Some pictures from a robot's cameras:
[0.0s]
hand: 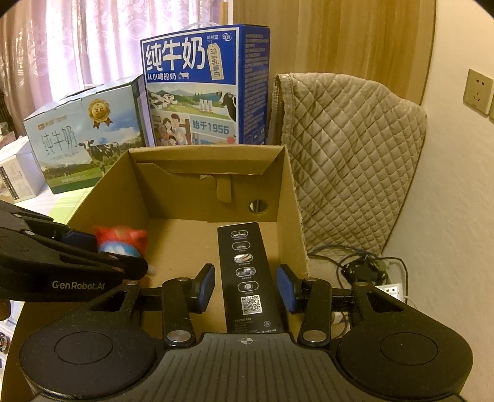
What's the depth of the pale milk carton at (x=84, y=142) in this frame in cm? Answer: 36.1 centimetres
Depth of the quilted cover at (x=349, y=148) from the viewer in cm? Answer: 47.3 centimetres
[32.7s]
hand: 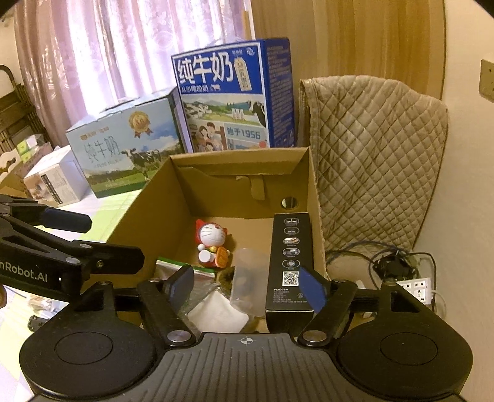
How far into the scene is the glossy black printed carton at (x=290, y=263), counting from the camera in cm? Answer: 22.7 centimetres
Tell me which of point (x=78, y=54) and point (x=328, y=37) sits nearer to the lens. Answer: point (x=328, y=37)
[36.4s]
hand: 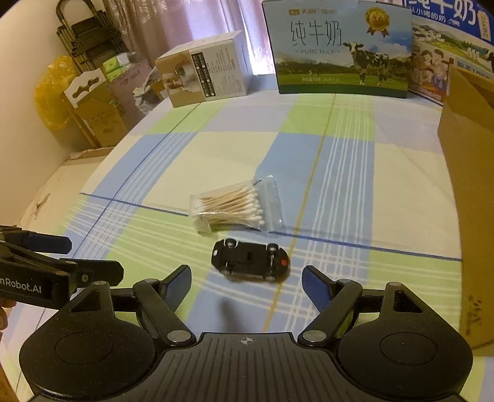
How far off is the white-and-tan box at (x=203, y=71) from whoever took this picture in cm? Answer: 41.2 centimetres
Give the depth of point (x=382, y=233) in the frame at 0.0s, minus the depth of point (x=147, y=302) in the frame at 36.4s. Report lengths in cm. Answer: 56.3 centimetres
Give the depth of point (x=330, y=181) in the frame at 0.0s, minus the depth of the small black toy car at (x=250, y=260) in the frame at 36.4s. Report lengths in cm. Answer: 32.1 centimetres
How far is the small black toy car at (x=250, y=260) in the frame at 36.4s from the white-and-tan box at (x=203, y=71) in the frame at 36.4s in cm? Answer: 41.1 centimetres
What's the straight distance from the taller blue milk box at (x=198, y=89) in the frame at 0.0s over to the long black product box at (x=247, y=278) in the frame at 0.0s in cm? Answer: 30.0 centimetres
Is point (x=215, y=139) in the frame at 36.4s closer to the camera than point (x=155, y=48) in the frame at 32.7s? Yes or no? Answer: yes
